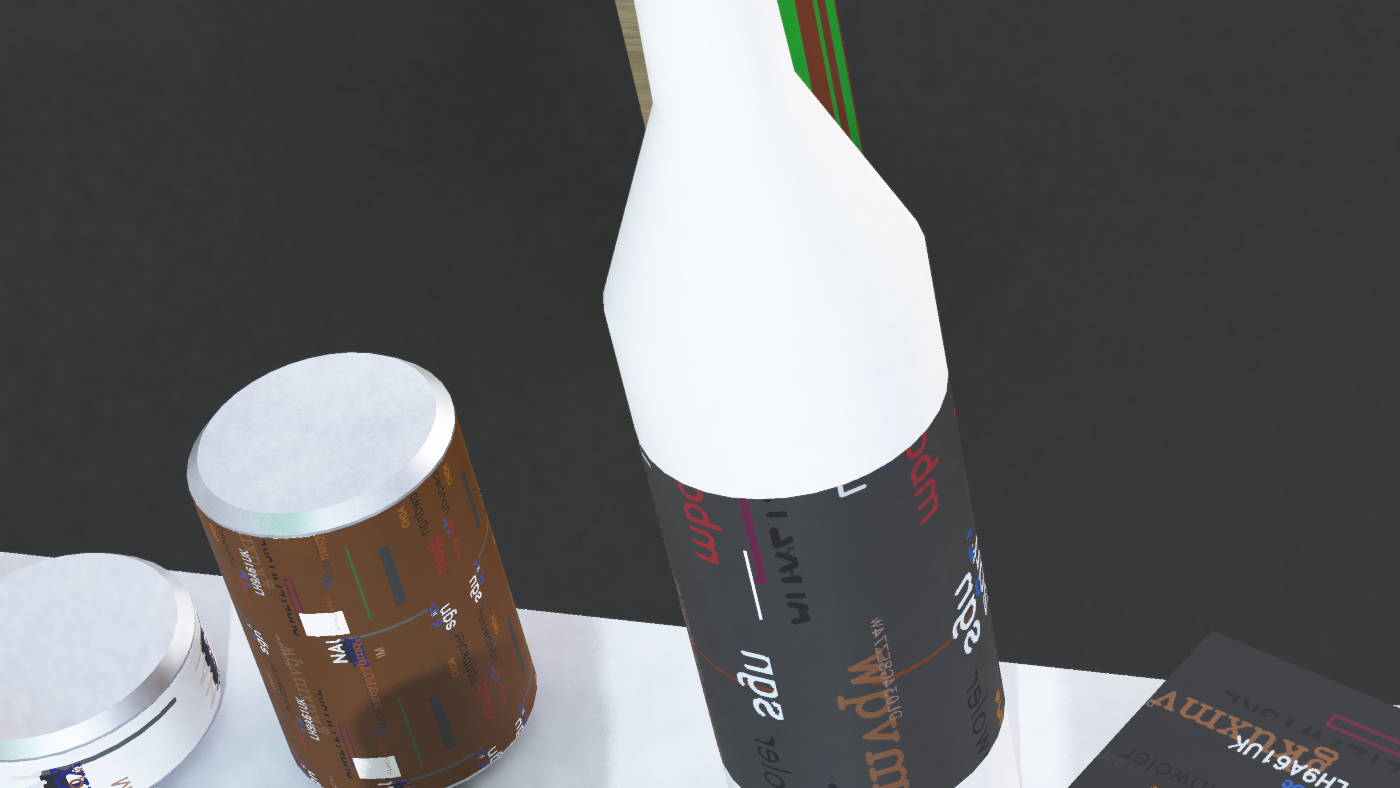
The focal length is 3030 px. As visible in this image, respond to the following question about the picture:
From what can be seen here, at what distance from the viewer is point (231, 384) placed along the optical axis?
2369mm

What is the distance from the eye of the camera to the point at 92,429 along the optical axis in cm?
235.8

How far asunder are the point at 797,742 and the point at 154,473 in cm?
161.4

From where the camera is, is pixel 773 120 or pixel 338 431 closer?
pixel 773 120

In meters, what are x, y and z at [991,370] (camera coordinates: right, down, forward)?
(0.213, -0.017, 2.209)

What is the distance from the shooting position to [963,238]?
92.06 inches

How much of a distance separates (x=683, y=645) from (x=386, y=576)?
116mm

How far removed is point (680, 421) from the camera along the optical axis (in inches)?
27.10

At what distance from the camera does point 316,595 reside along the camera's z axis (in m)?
0.799

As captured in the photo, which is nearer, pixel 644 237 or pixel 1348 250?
pixel 644 237

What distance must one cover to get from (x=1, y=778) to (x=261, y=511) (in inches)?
5.25

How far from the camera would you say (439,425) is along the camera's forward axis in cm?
80.5

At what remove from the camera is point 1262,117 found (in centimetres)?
238.8

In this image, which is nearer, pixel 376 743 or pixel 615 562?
pixel 376 743

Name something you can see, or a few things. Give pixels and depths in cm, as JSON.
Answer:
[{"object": "can", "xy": [365, 572], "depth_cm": 79.6}]

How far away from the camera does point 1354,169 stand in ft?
7.591

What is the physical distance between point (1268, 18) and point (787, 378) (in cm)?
190.1

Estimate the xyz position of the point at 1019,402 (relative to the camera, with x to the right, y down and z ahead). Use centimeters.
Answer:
(23.0, 0.6, 217.5)
